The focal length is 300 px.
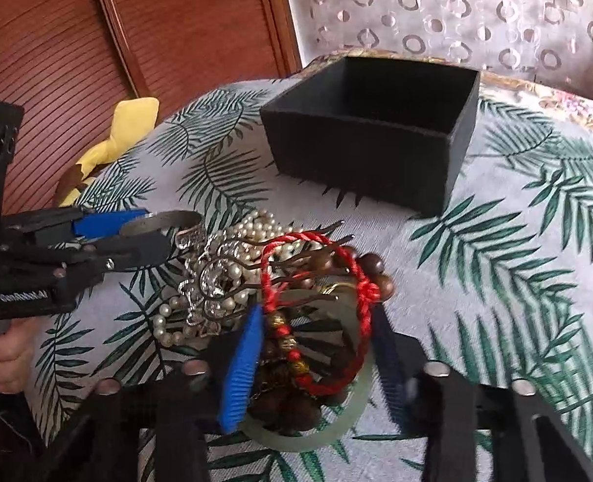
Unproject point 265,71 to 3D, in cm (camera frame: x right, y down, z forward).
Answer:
(-14.6, -75.0, 118.3)

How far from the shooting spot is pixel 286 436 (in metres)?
0.104

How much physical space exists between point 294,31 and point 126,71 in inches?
67.34

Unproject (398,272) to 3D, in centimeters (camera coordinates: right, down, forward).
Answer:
(5.3, 1.7, 15.0)

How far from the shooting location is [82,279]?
0.115 m

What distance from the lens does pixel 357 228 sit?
0.177 m

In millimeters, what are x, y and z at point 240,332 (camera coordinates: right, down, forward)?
(-19, 30, 96)

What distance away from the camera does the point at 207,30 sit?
0.860 m

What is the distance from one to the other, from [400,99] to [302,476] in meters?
0.276

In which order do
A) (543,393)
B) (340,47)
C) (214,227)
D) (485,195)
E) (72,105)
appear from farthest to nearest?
1. (340,47)
2. (72,105)
3. (214,227)
4. (485,195)
5. (543,393)

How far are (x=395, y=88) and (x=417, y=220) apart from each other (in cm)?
13.8

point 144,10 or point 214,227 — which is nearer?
point 214,227

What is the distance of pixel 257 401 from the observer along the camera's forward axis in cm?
11.2

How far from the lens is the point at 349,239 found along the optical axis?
0.172 m

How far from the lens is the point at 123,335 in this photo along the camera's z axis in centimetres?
16.3

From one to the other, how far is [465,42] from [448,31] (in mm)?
127

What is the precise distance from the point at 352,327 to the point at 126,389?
3.51 inches

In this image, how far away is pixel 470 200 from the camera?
0.554 feet

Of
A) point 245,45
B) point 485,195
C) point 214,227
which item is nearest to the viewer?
point 485,195

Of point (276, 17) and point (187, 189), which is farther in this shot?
point (276, 17)

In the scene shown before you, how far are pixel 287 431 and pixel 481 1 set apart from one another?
210.2 centimetres

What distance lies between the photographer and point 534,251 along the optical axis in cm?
13.3
